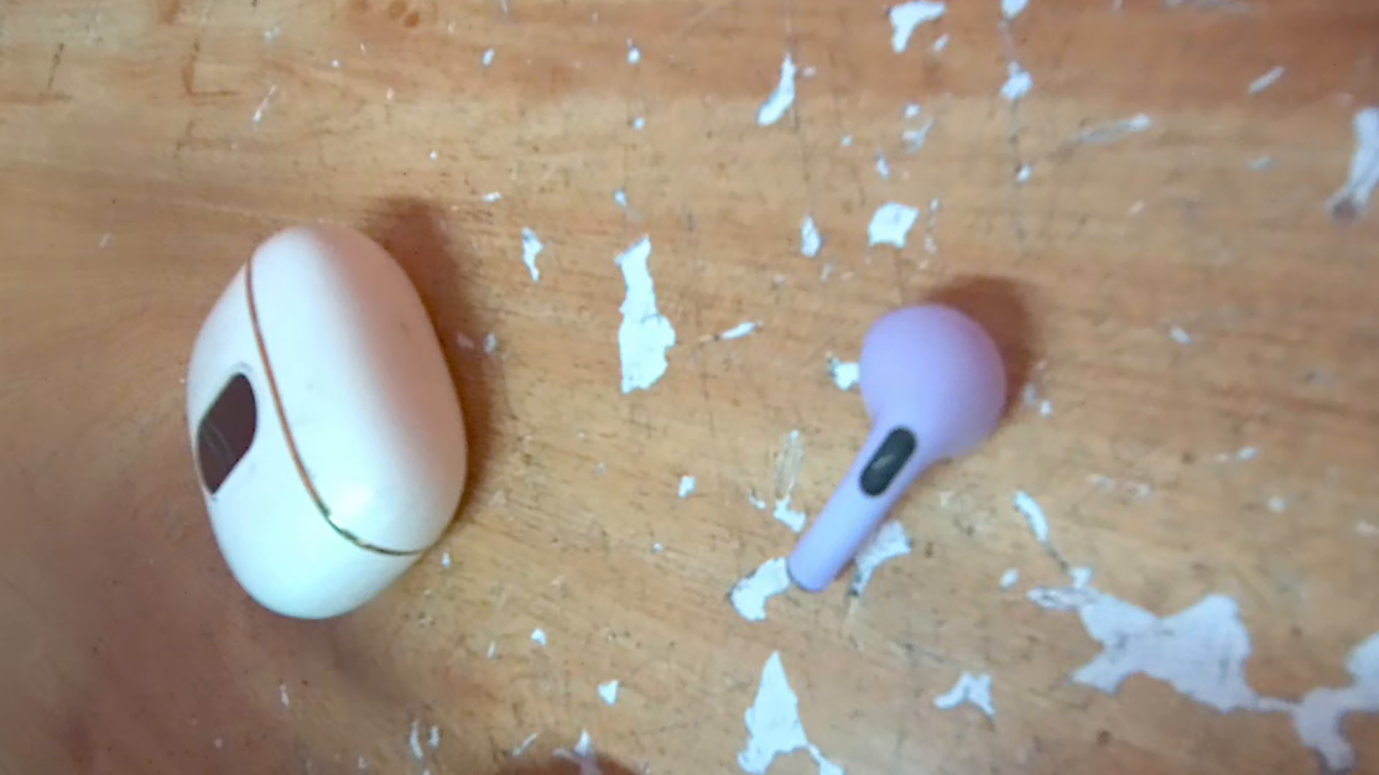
Operator: Tell me if the cream charging case is wider than 2.5 centimeters. True or false?
Robot: true
Operator: camera to the lavender earbud distance pls
Robot: 8.2 centimeters
Operator: please estimate depth for the cream charging case
Robot: 11.5 centimeters
